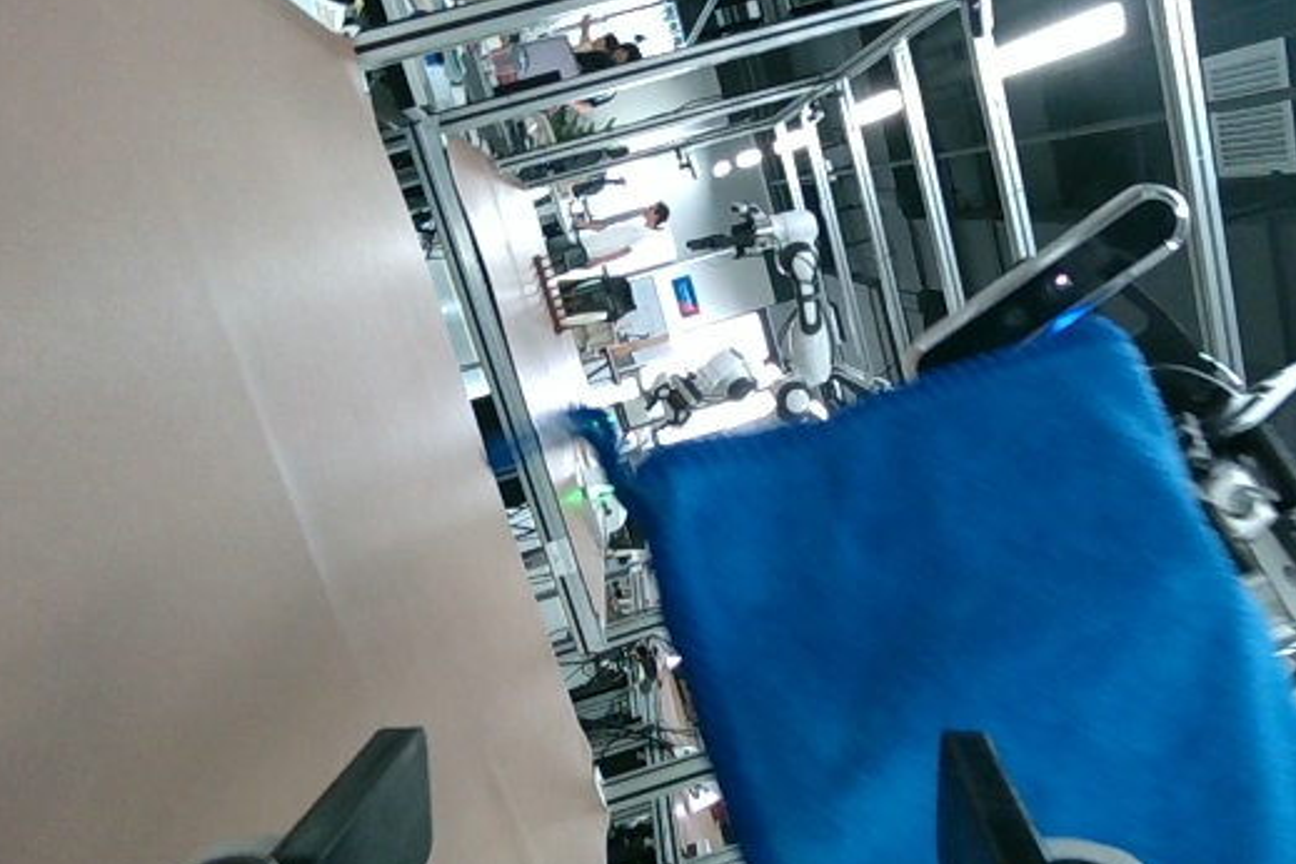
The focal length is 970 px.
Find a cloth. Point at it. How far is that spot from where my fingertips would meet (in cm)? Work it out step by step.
Where the fingertips would meet: pixel (683, 796), depth ≈ 16.4 cm
Cloth: pixel (982, 550), depth ≈ 20.6 cm
Ahead = object depth − fingertip depth = 20.6 − 16.4 = 4.2 cm
Right of the fingertips ≈ 6.1 cm
Down from the fingertips ≈ -3.7 cm
Straight-line distance = √(ahead² + right² + down²) = √(4.2² + 6.1² + (-3.7)²) = 8.3 cm
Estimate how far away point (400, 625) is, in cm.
80.5
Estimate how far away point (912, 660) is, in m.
0.20
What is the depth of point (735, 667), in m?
0.20
